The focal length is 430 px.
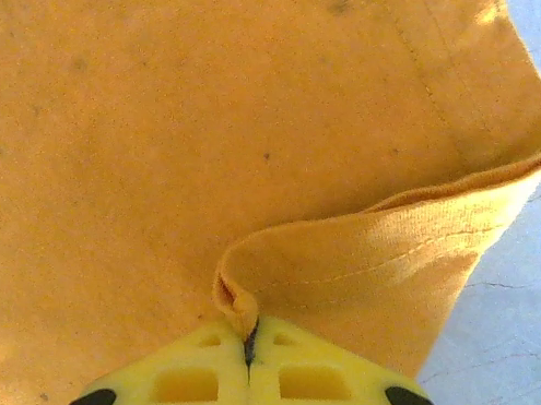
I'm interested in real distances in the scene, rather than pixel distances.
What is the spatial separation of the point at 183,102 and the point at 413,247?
0.201ft

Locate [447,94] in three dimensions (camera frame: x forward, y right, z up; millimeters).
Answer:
(98, 40, 24)

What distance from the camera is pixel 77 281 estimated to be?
0.350ft

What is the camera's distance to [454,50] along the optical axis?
3.77 inches

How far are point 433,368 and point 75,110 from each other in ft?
0.374

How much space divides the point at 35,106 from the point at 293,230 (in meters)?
0.066

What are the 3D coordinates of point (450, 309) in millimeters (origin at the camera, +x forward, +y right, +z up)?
(111, 45, -27)

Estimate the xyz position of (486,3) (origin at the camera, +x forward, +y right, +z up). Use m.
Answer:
(0.094, 0.047, 0.044)

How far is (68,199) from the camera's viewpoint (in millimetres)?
100

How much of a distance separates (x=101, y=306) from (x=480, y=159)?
0.099 meters

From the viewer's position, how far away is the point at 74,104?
94 mm

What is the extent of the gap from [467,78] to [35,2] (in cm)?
9.7

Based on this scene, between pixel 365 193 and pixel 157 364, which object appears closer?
pixel 157 364

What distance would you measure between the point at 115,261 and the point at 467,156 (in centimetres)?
8.8

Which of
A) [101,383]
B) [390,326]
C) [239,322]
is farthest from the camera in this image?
[390,326]

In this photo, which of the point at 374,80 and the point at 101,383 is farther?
the point at 374,80

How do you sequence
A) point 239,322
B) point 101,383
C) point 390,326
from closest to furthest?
point 101,383 → point 239,322 → point 390,326

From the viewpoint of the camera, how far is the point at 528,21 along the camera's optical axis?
0.318 feet

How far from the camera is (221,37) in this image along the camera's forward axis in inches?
3.64

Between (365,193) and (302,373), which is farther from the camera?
(365,193)

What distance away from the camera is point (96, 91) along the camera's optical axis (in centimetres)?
9.4

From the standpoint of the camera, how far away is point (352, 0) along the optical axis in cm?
9.2

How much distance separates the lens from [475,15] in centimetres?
9.4
